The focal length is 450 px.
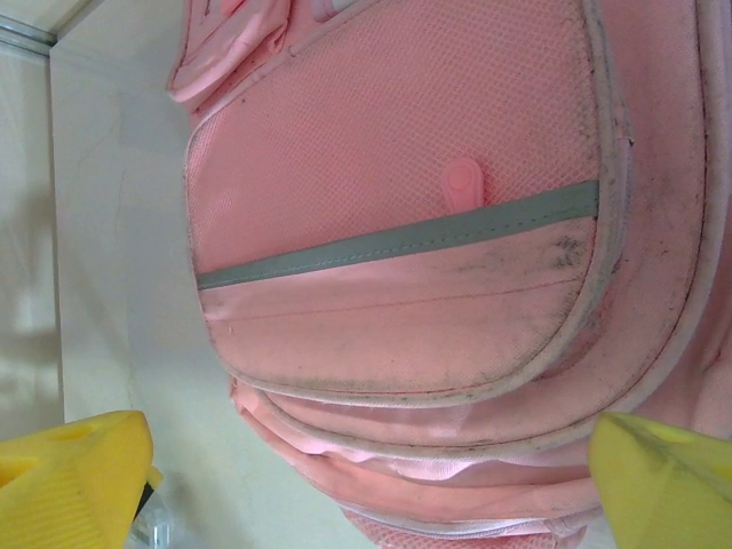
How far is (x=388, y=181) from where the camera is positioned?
16.4 centimetres

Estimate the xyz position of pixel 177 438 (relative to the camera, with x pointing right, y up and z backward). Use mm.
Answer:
(-195, -172, -467)

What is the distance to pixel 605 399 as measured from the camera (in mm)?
135

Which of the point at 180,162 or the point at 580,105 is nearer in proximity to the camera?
the point at 580,105

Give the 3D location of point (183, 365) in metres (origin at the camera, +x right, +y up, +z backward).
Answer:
(-0.184, -0.093, -0.457)

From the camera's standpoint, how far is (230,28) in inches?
9.28

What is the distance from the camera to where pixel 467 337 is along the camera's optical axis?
0.140 m

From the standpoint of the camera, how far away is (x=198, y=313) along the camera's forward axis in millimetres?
438

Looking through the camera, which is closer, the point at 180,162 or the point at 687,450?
the point at 687,450

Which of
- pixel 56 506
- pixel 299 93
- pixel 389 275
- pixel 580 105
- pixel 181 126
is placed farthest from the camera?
pixel 181 126

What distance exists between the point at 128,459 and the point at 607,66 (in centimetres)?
14.9

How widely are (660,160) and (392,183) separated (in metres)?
0.083

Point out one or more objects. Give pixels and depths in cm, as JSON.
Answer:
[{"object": "grey-striped pocket", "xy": [400, 263], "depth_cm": 15.5}]

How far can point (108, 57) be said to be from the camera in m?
0.550

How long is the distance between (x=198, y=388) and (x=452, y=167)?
0.382m

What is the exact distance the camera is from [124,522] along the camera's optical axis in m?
0.086

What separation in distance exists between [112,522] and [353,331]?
0.099 meters

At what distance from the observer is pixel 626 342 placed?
0.130 meters
